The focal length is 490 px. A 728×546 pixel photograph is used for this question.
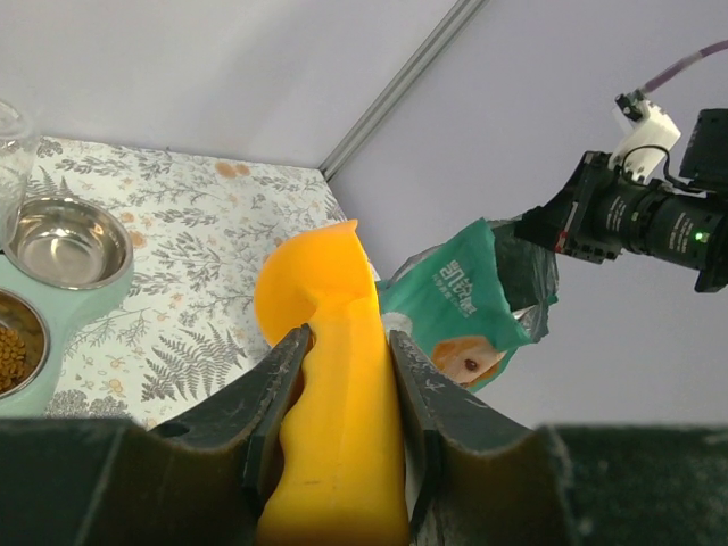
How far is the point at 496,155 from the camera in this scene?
33.24 inches

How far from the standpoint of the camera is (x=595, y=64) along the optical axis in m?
0.733

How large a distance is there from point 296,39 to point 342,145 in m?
0.308

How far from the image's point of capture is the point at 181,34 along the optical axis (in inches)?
25.35

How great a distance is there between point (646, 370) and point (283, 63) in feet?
2.383

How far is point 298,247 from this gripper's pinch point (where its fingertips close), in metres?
0.055

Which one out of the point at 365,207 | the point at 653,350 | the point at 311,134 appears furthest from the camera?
the point at 365,207

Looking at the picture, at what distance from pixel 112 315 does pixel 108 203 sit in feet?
0.593

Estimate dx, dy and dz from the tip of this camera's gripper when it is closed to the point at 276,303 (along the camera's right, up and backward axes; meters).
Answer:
(-0.029, 0.009, -0.038)

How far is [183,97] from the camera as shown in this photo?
28.82 inches

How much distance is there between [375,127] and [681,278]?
1.986 ft

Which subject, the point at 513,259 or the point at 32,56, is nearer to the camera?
the point at 513,259

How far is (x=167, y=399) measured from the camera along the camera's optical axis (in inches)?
22.15

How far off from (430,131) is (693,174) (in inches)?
23.34

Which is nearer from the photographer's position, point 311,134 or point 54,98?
point 54,98

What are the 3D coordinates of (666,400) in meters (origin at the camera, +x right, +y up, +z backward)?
(0.440, -0.187, -0.711)

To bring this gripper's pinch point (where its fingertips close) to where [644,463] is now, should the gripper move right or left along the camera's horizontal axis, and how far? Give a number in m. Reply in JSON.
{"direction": "right", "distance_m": 0.023}

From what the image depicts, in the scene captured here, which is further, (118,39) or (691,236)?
(118,39)

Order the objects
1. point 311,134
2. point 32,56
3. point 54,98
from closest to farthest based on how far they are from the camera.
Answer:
1. point 32,56
2. point 54,98
3. point 311,134

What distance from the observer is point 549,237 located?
49.8 centimetres

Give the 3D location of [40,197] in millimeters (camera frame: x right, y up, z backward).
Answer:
(-370, 86, -548)

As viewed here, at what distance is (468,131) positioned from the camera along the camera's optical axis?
2.864ft

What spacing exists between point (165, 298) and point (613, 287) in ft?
2.132

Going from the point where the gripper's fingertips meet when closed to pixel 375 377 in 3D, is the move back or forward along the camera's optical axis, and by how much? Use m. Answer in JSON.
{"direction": "back", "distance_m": 0.044}

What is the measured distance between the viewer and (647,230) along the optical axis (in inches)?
16.02

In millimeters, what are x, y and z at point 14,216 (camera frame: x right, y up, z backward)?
(-333, 54, -456)

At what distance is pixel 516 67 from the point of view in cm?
80.9
